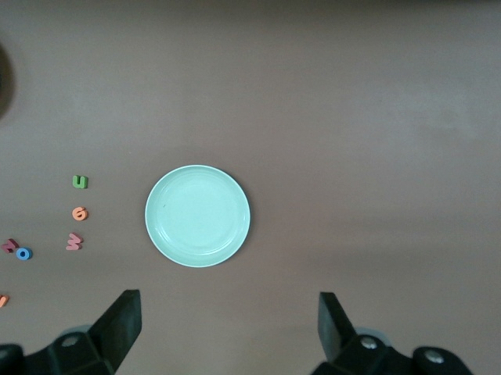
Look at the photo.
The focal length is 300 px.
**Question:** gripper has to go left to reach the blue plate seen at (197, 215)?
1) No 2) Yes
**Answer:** 2

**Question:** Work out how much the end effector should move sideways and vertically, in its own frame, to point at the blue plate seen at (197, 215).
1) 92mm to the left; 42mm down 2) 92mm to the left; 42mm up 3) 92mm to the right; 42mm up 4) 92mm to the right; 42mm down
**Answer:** 1

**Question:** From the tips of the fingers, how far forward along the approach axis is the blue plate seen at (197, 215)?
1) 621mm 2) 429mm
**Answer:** 2

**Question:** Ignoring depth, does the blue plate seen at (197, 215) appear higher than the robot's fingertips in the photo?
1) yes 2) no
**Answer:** 1

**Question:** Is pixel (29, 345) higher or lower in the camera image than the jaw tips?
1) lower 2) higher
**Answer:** 1

